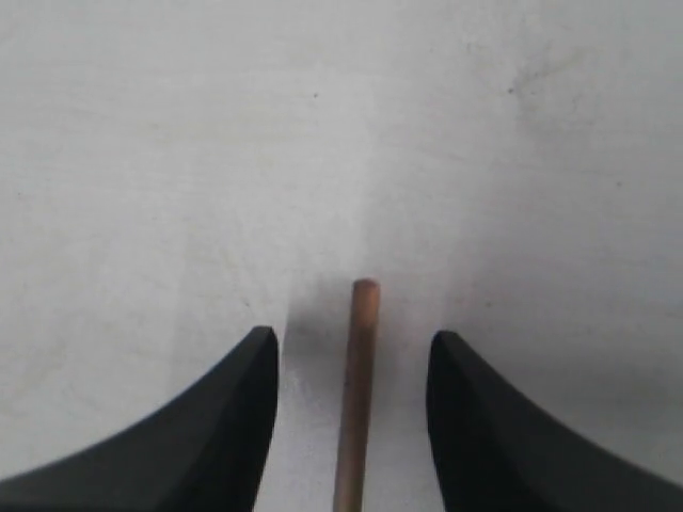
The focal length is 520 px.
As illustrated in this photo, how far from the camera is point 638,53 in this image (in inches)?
4.72

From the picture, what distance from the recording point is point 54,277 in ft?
0.50

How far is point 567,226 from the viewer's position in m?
0.12

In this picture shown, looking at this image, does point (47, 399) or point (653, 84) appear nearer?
point (653, 84)

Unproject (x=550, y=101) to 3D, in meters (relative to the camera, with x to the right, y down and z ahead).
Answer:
(0.049, -0.031, 0.124)

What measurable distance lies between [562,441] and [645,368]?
0.197 ft

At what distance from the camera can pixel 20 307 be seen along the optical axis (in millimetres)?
154

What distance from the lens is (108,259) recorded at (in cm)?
14.8

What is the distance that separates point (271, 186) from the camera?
13.8 centimetres

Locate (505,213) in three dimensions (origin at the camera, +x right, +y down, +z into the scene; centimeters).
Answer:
(4.0, -0.5, 12.7)

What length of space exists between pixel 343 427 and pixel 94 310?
0.08 m

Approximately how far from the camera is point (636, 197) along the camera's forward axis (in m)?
0.12

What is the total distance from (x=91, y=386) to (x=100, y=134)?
0.07m

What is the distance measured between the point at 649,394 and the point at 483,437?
0.207 ft

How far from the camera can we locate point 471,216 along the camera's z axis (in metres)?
0.13

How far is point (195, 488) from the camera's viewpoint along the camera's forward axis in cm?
6.3

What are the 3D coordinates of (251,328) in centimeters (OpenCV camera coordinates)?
(-2.4, 2.5, 14.0)

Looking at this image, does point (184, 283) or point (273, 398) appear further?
point (184, 283)

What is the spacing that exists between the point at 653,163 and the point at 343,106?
7.3 centimetres

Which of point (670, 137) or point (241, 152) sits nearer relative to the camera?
point (670, 137)
